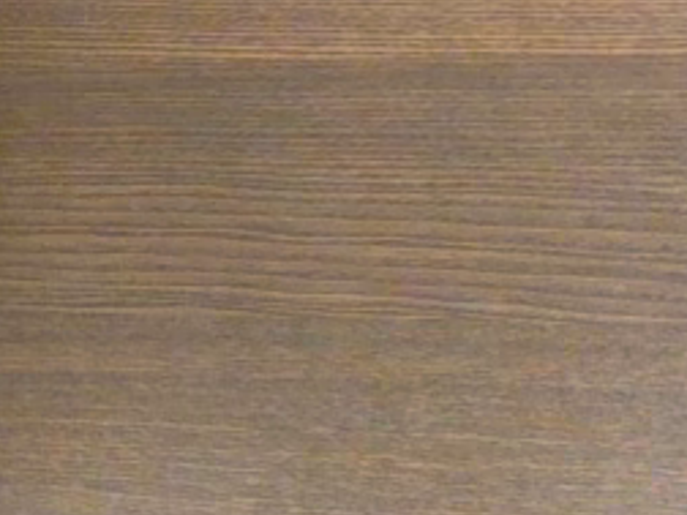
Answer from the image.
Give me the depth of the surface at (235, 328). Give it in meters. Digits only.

0.354

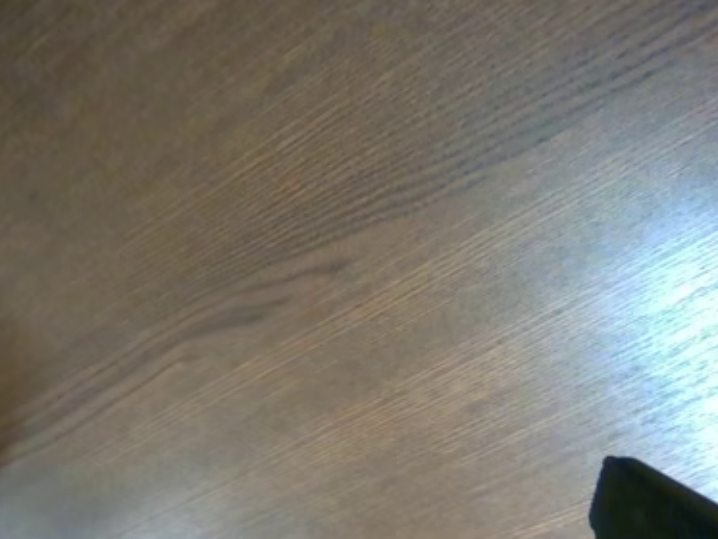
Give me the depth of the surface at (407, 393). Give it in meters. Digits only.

0.330

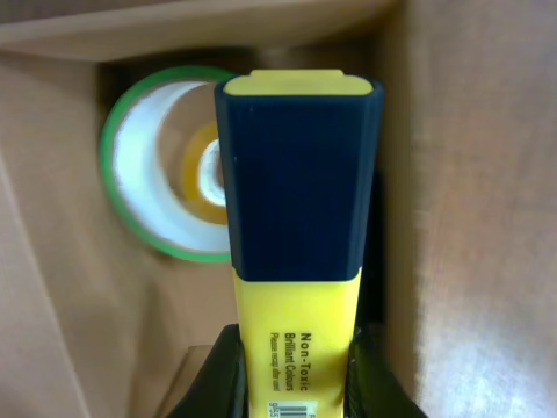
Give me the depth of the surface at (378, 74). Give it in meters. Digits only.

0.197

